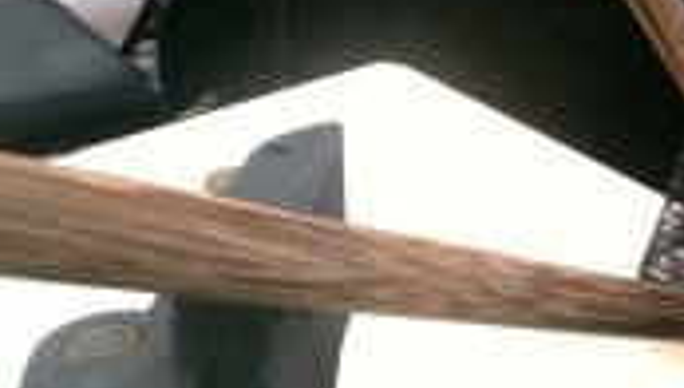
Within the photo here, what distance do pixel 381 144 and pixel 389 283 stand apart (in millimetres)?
549

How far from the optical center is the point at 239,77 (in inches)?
66.30

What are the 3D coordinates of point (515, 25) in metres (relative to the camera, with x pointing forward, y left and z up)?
(1.345, -0.282, 0.272)

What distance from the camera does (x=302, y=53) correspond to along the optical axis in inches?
65.75

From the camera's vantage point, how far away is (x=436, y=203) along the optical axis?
0.56 metres

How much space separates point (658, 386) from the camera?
0.44m

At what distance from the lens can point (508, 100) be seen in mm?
1392

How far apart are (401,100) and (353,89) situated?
3.9 centimetres

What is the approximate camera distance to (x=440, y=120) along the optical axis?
66.8cm

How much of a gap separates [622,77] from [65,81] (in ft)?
2.55

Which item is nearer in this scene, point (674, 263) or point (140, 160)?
point (674, 263)

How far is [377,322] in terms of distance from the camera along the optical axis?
0.46m

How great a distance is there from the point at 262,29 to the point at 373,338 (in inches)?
49.02

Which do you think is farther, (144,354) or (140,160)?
(140,160)

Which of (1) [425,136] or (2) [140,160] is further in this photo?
(1) [425,136]

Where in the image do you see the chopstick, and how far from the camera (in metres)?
[13,203], 0.054 metres

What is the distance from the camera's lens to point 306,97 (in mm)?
662

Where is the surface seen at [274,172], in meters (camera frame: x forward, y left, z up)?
(0.087, 0.006, 0.002)
